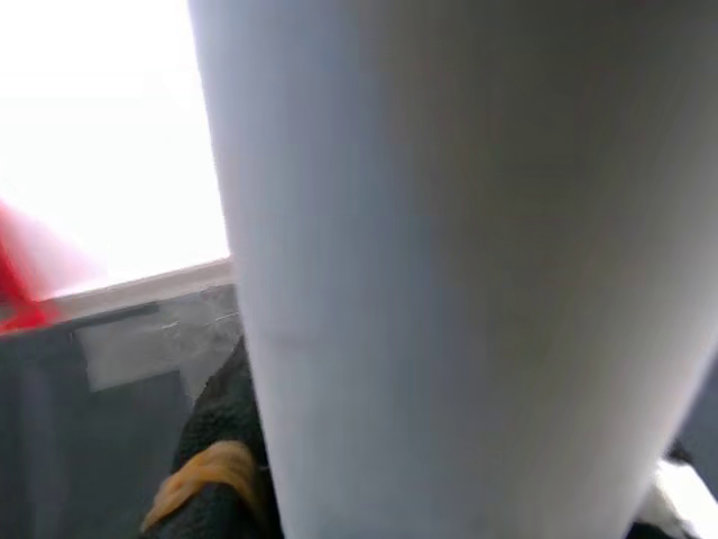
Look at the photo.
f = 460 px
Input: Is distance camera to the point at (258, 203) smaller than 3 centimeters? Answer yes or no.
Output: No.
Input: What's the distance from my viewpoint to the point at (261, 314)? I need it in cm. Just the number.
Output: 5.6
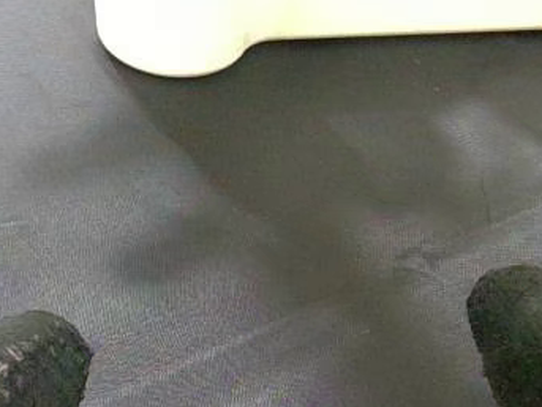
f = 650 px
Input: Is distance camera to the point at (79, 373) smaller than 21 centimeters? Answer yes or no.
Output: Yes.
Input: What's the distance from my viewpoint to the point at (40, 324)? I need it in cm. Just the number.
Output: 8.7
